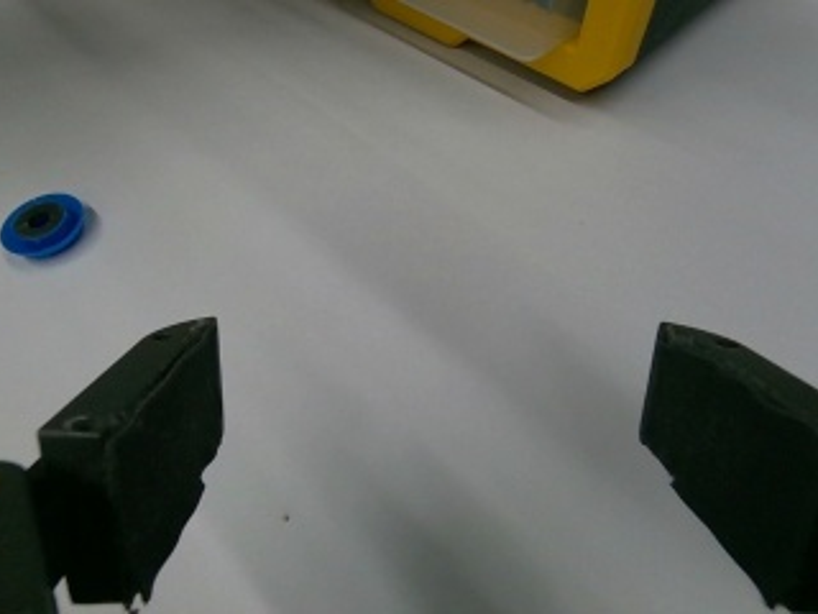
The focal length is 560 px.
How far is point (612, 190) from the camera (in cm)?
19.8
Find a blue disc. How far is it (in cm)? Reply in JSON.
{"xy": [44, 223], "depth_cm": 19.9}
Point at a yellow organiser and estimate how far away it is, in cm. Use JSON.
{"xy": [578, 39], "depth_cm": 20.6}
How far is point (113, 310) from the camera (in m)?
0.18
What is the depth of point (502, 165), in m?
0.21
